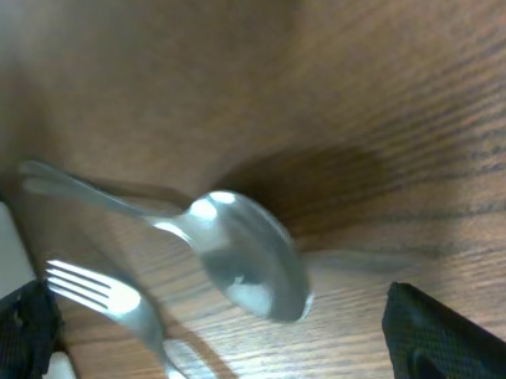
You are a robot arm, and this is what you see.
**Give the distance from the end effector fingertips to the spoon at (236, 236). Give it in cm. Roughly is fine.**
4cm

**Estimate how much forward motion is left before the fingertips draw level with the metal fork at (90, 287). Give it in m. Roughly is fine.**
0.09m

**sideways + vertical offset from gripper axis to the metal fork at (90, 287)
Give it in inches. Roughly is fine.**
3in left, then 3in down

